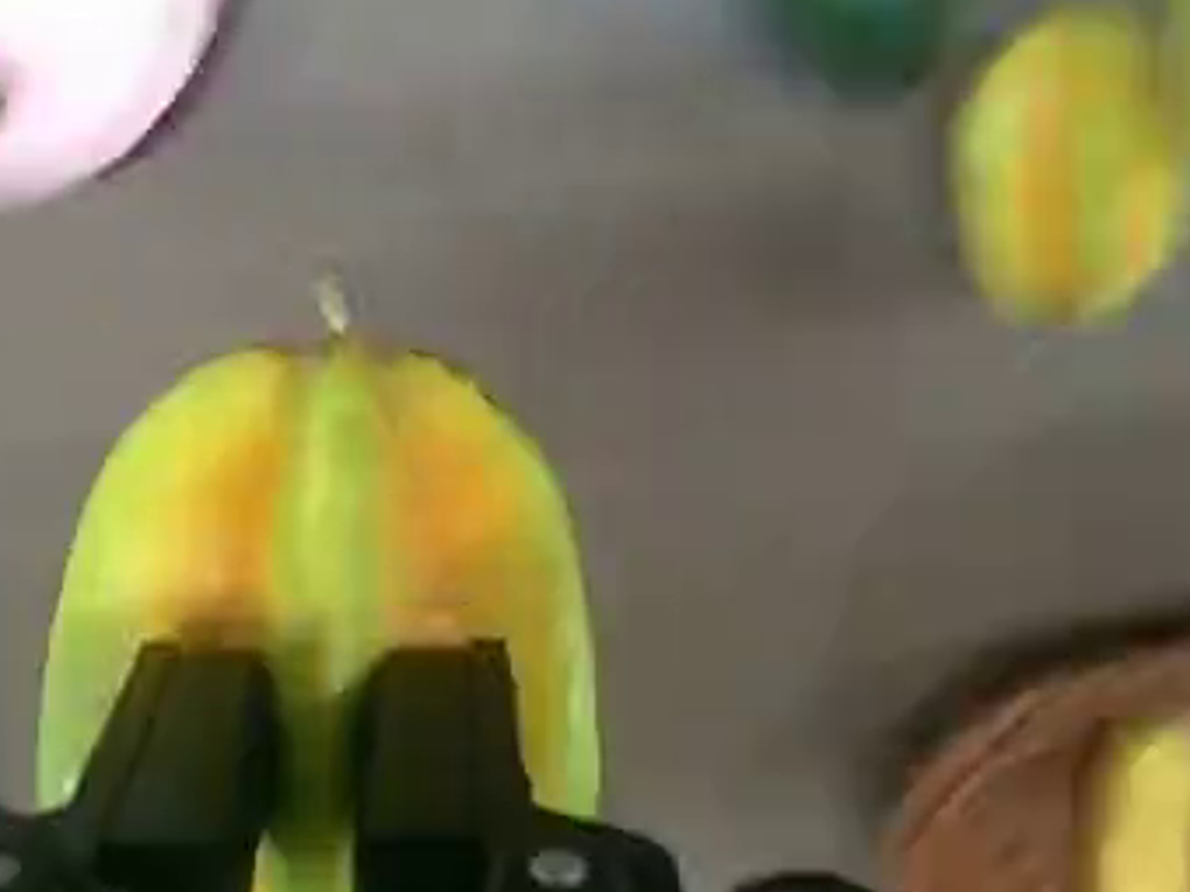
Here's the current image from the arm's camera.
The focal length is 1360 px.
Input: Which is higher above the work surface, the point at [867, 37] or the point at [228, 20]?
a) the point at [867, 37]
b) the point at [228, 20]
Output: a
